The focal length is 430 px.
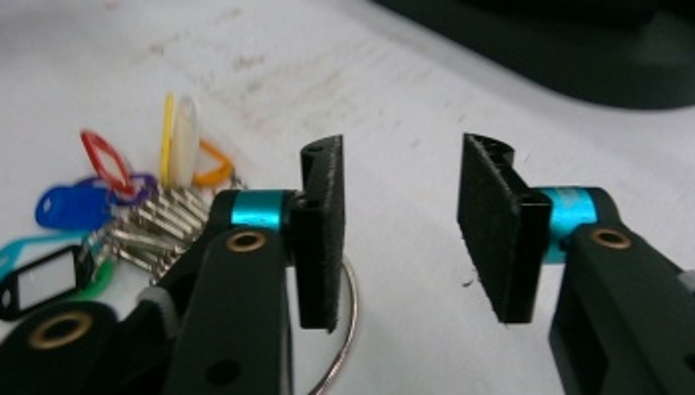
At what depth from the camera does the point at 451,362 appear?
151 millimetres

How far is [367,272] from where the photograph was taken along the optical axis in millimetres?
178

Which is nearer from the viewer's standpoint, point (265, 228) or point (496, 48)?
point (265, 228)

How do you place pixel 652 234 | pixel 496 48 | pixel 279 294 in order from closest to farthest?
pixel 279 294, pixel 652 234, pixel 496 48

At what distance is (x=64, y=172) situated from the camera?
0.765ft

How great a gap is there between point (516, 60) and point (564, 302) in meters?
0.21

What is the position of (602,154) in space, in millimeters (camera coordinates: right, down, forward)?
(127, -21, 208)

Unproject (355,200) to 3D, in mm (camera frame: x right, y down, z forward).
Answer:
(4, 1, 203)

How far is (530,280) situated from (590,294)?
19mm

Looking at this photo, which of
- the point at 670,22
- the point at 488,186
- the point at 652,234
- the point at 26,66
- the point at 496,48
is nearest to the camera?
the point at 488,186

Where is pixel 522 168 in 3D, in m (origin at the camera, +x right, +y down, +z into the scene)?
(0.085, -0.014, 0.207)

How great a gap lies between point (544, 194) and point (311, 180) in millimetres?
47

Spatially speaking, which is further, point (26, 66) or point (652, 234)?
point (26, 66)

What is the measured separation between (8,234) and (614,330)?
0.25m

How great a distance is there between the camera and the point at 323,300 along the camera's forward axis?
0.286ft

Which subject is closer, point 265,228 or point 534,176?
point 265,228

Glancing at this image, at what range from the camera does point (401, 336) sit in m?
0.16

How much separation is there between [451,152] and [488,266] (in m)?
0.13

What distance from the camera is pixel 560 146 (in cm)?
21.4

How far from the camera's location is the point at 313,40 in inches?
11.81

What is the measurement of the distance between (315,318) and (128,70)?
0.890ft

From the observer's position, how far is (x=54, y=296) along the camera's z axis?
177mm

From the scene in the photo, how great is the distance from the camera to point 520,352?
0.493 ft
